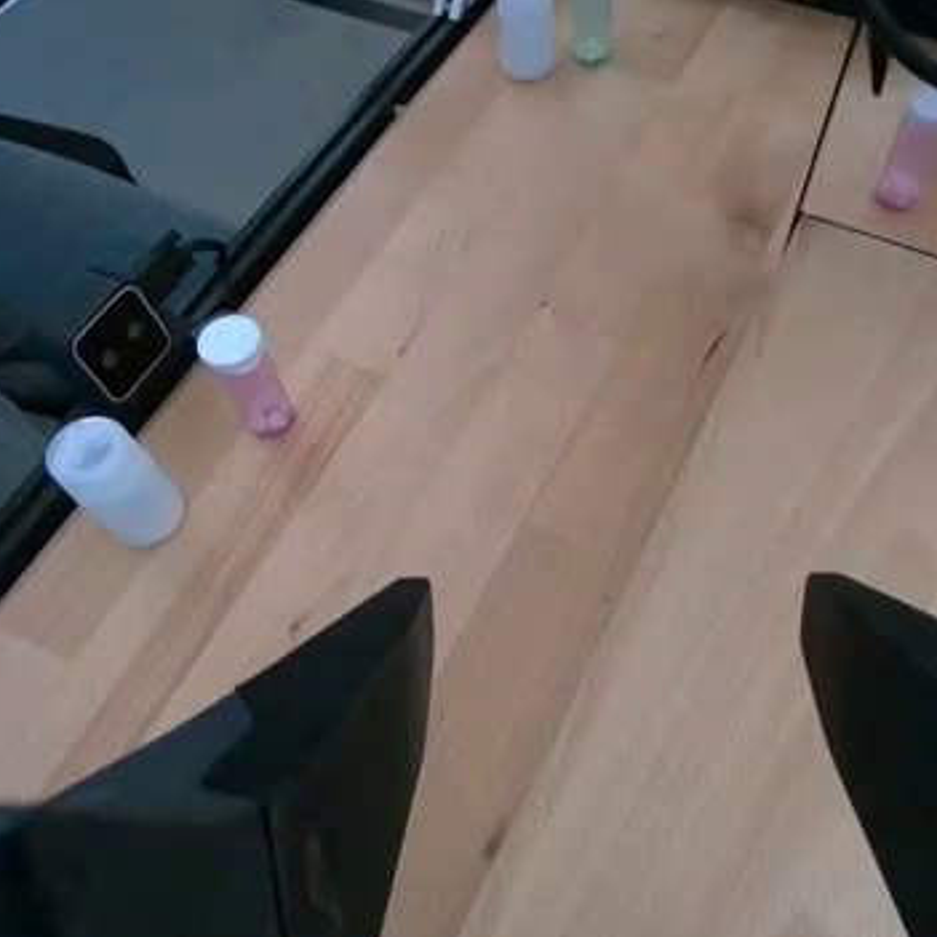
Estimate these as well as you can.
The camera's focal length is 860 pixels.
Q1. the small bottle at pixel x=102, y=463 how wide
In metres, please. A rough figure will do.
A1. about 0.03 m

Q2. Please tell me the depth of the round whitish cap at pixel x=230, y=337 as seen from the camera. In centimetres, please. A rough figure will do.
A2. about 36 cm

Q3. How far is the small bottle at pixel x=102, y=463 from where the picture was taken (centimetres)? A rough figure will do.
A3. about 33 cm

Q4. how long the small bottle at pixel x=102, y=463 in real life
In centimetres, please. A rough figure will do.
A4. about 7 cm

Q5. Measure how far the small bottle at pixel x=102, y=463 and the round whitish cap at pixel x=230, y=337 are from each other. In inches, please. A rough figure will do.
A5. about 3 in

